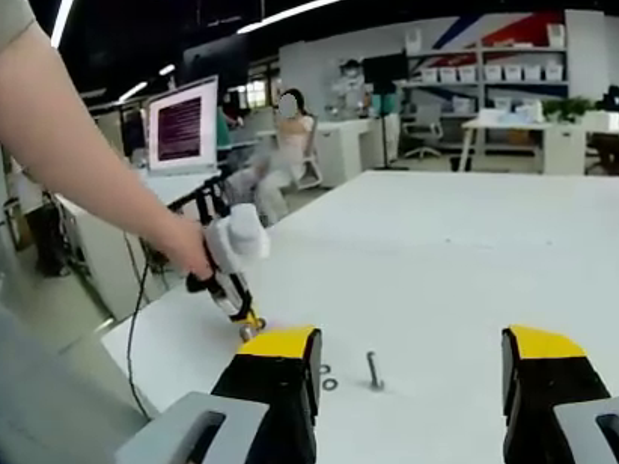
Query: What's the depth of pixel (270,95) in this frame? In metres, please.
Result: 5.72 metres.
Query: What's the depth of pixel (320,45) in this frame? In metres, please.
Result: 5.60 metres.
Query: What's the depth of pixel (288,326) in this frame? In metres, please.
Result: 0.49 metres.
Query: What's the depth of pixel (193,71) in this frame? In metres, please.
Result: 1.81 metres.
